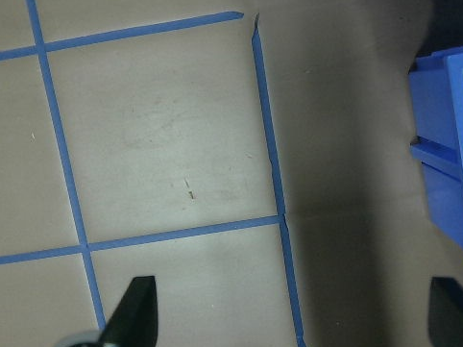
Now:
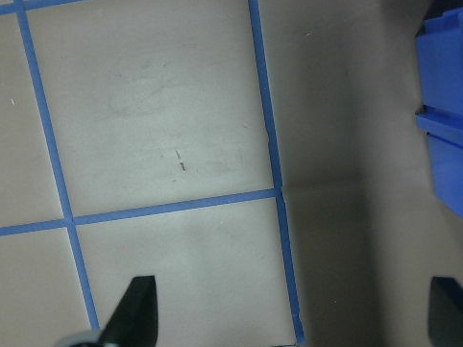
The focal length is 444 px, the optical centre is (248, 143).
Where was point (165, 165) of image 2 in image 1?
[175, 194]
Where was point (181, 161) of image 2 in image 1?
[189, 190]
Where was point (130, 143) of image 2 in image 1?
[142, 173]
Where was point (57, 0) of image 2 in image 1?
[75, 42]
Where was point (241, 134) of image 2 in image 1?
[246, 164]
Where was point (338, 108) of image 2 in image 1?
[337, 139]
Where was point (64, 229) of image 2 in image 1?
[80, 255]
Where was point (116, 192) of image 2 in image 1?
[129, 220]
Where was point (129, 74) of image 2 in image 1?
[141, 109]
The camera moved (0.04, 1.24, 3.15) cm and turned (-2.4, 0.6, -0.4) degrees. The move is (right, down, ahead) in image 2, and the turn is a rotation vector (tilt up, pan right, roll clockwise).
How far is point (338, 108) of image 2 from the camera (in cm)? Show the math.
Match in image 1: (337, 139)
Lens distortion: small
Without the rotation = (337, 139) rotated by (2.4, -0.6, 0.4) degrees = (332, 121)
Parallax in y = 121 - 108 = 13 px
Pixels from centre = 121 - 143 = -22 px
Depth = (focal length * move down - pixels from centre * move ahead) / parallax = (444 * 1.24 - (-22) * 3.15) / 13 = (550.56 - (-69.3)) / 13 = 619.86 / 13 = 47.7 cm
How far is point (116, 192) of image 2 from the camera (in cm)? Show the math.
Match in image 1: (129, 220)
Lens distortion: small
Without the rotation = (129, 220) rotated by (2.4, -0.6, 0.4) degrees = (124, 200)
Parallax in x = 124 - 116 = 8 px, too small to triangulate
Depth by eye: about 49.6 cm
